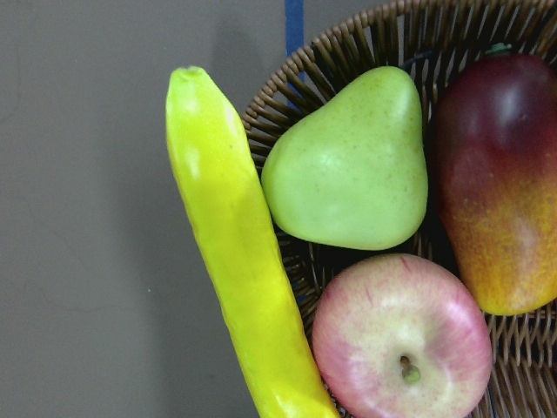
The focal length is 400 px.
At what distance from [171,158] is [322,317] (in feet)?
0.325

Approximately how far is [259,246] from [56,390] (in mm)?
232

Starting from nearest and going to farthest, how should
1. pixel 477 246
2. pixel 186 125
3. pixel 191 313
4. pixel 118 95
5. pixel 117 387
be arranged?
1. pixel 186 125
2. pixel 477 246
3. pixel 118 95
4. pixel 191 313
5. pixel 117 387

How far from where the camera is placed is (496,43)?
0.618 ft

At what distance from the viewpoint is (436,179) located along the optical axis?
0.185m

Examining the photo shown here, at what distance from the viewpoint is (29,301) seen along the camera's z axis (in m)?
0.283

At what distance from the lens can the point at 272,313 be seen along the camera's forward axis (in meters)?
0.182

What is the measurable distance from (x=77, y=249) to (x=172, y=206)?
0.076 metres

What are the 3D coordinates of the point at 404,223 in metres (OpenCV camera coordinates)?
(0.052, 0.007, 0.167)

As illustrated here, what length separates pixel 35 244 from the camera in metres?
0.272

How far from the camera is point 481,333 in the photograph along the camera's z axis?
0.558 ft

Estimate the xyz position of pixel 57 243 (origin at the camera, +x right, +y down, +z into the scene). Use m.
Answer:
(-0.149, 0.024, 0.270)

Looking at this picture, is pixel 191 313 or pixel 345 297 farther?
pixel 191 313

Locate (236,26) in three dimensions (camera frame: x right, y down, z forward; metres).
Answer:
(-0.024, -0.102, 0.226)

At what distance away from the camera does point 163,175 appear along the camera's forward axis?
0.821 ft

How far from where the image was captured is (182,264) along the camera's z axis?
26.2cm

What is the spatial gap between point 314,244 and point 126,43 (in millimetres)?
162

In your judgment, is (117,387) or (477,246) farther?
(117,387)

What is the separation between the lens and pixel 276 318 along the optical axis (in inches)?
7.17

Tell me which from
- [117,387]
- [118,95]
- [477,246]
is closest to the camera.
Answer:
[477,246]

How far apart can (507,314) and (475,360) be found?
38 mm

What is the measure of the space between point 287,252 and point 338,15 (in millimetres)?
135
